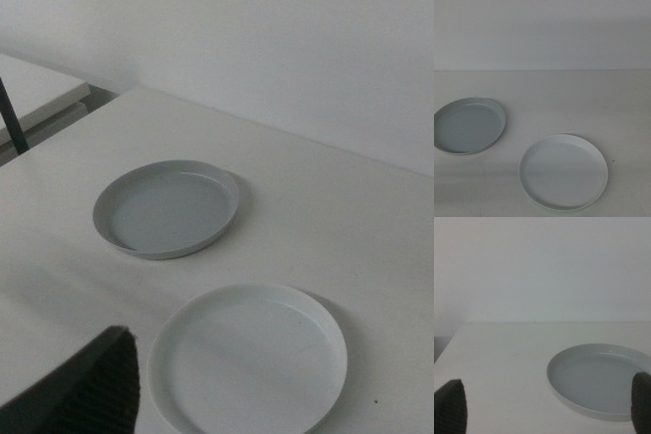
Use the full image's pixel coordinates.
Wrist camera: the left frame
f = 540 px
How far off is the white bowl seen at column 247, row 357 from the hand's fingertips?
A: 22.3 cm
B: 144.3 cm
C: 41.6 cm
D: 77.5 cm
C
